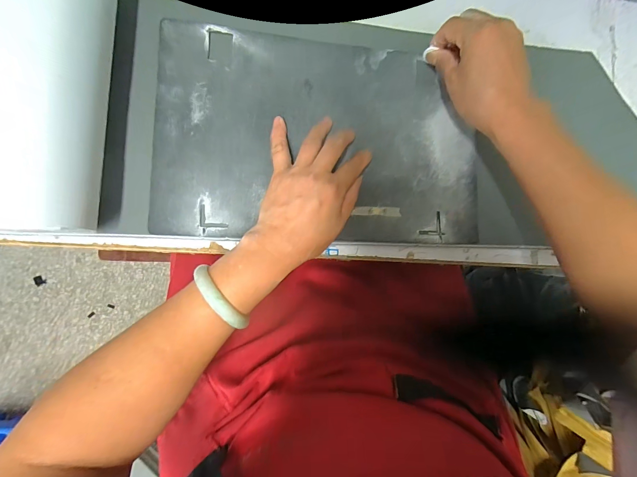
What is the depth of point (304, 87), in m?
0.31
